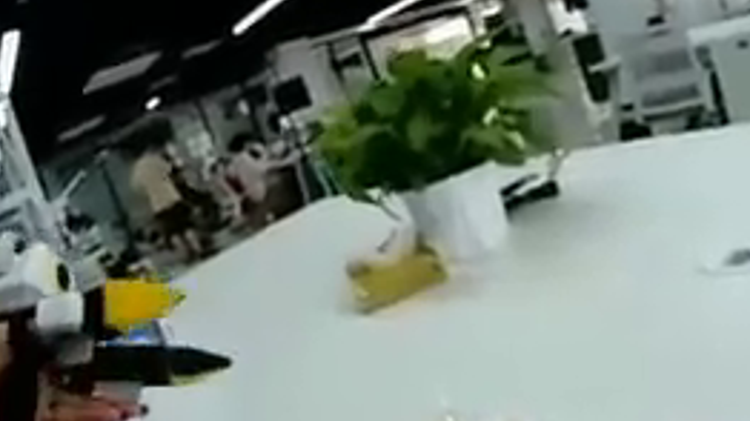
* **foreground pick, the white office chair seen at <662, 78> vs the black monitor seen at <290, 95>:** The white office chair
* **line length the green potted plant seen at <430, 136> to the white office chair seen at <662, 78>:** 306.3 centimetres
